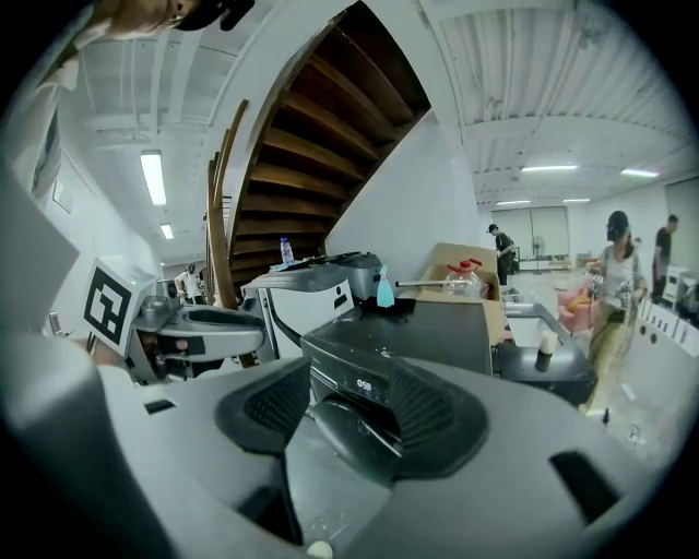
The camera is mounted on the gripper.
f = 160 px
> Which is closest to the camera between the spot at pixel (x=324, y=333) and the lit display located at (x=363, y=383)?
the lit display located at (x=363, y=383)
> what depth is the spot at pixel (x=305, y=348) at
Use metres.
roughly 0.56 m
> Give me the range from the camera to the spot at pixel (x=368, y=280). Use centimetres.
roughly 145 cm
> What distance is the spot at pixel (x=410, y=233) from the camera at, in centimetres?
roughly 161 cm
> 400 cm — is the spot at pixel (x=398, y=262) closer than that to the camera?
yep
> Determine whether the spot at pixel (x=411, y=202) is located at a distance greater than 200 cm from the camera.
nope
